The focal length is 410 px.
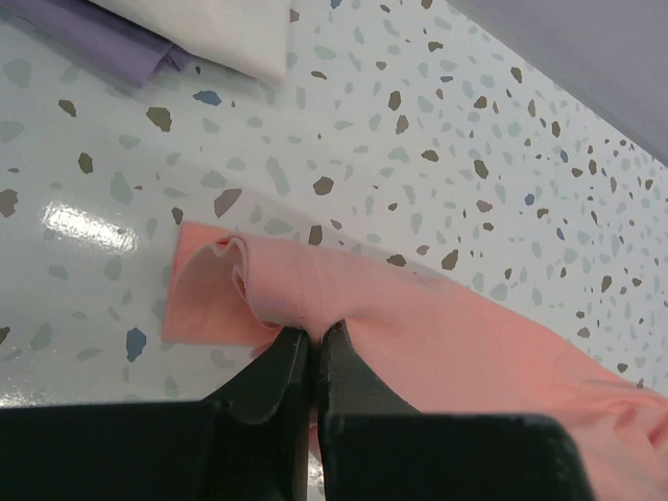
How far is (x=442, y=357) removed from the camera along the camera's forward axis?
12.72 inches

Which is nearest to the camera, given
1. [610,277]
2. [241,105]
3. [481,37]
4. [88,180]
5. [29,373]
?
[29,373]

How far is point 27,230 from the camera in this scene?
250 mm

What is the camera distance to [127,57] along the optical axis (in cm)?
25.7

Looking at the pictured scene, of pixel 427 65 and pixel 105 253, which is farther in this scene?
pixel 427 65

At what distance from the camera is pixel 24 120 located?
254mm

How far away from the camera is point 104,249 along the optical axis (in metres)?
0.27

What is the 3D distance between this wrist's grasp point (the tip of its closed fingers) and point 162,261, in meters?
0.18

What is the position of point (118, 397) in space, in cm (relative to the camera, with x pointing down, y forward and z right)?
(9.3, 26.2, -14.4)

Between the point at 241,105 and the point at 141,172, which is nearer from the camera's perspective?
the point at 141,172

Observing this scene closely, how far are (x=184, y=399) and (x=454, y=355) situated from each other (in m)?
0.21

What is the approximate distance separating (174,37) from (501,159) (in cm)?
32.2

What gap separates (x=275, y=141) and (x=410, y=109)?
139 millimetres

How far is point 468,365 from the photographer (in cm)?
33.6

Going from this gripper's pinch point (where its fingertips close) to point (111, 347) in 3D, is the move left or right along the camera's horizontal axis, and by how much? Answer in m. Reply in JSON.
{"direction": "left", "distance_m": 0.141}

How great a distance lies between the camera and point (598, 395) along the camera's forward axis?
15.31 inches

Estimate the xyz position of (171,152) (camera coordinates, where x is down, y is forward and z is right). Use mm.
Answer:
(-72, 288, -120)

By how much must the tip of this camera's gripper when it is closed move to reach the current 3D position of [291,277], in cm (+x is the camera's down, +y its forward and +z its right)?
(-1.6, -0.8, -0.9)

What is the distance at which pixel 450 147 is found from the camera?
15.50 inches

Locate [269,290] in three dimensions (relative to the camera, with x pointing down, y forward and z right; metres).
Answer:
(0.012, 0.135, -0.023)

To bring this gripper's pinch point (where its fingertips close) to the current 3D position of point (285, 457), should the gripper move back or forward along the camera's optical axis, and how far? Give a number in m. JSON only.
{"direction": "back", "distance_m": 0.094}

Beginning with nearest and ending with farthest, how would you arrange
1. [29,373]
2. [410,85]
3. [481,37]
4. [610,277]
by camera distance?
[29,373], [410,85], [481,37], [610,277]

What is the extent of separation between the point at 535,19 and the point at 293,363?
1.616 ft

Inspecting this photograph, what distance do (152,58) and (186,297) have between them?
6.23 inches

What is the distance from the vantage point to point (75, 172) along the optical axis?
263 millimetres

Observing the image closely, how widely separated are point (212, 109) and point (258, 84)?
0.143ft

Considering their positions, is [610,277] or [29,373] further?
[610,277]
